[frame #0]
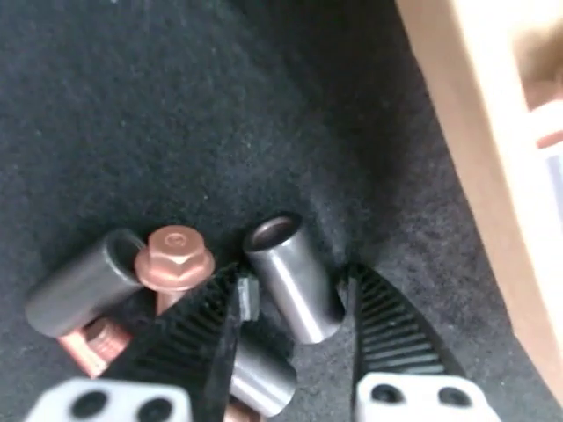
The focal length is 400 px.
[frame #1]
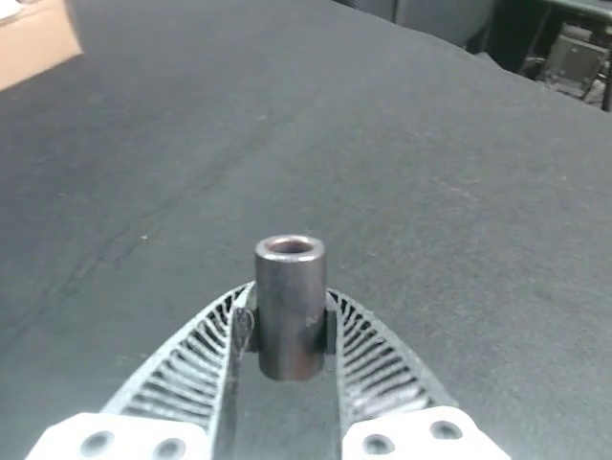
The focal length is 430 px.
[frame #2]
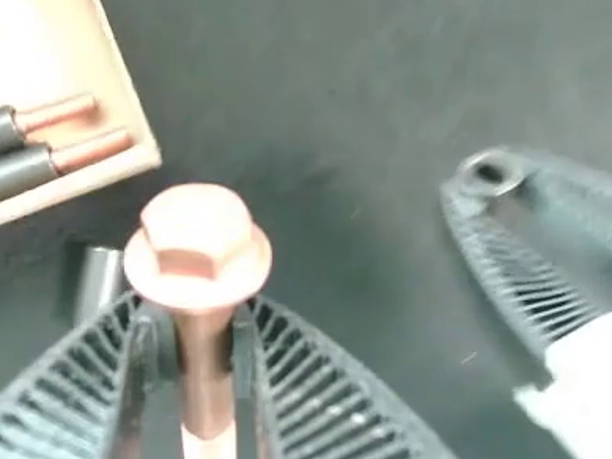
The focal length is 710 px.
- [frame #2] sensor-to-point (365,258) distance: 31 cm
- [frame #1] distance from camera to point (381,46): 42 cm
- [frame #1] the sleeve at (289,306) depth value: 12 cm
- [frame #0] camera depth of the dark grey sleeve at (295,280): 11 cm
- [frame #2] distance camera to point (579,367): 19 cm
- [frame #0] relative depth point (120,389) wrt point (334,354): -7 cm
